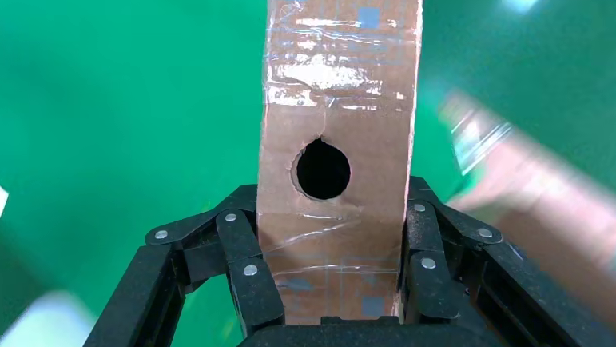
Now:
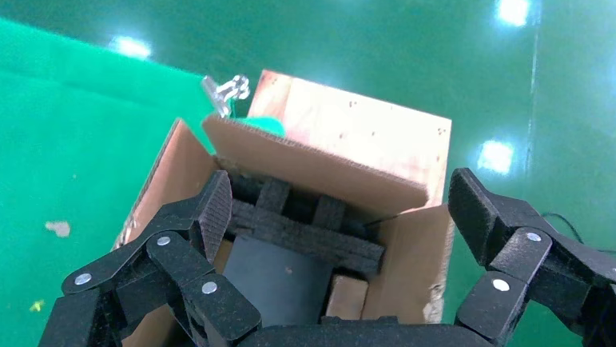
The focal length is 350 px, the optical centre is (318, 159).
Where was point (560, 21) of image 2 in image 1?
out of view
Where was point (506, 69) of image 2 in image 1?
out of view
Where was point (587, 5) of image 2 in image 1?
out of view
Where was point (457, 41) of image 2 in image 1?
out of view
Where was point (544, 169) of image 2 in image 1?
out of view
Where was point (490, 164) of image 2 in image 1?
out of view
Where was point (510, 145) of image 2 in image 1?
out of view
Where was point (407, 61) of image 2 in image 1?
out of view
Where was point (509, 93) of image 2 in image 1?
out of view
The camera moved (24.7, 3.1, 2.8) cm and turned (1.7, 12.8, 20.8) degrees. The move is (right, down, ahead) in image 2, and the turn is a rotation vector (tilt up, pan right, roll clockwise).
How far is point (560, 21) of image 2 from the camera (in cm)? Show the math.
In image 1: out of view, so can't triangulate
Depth ~ 64.8 cm
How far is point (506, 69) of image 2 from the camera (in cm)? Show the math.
In image 1: out of view, so can't triangulate
Depth ~ 60.9 cm
